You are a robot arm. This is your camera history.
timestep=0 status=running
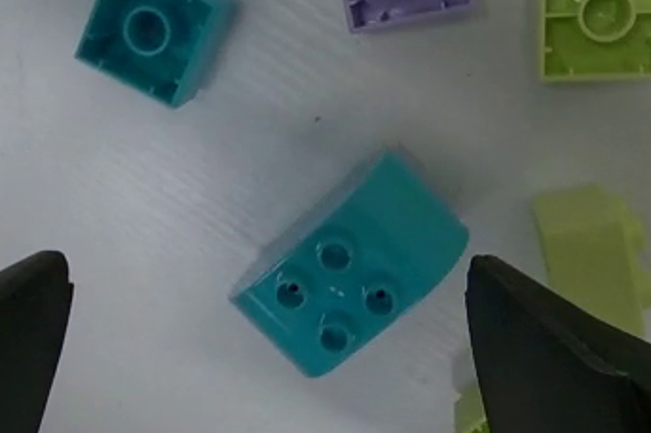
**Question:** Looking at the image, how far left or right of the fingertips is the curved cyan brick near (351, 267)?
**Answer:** It comes to 2.0 centimetres to the right.

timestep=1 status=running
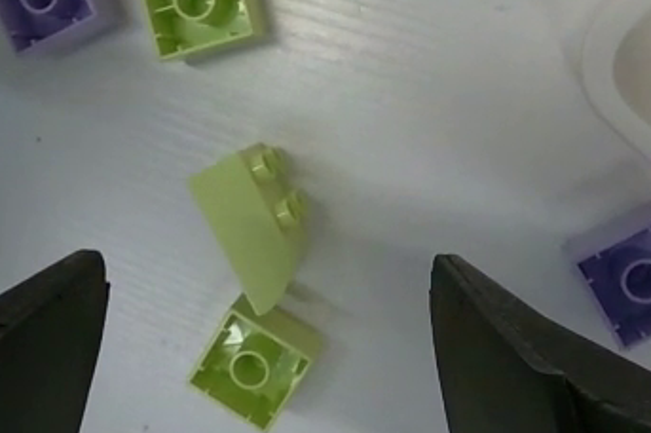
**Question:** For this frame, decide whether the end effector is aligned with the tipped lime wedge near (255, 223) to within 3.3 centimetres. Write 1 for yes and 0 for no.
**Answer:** 0

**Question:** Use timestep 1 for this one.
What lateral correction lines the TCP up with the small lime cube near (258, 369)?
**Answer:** 0.6 centimetres to the left.

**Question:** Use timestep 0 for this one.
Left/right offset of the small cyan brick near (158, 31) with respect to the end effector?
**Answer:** Just about 3.1 centimetres to the left.

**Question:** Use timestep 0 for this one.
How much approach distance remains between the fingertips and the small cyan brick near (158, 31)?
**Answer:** The small cyan brick near (158, 31): 7.8 centimetres.

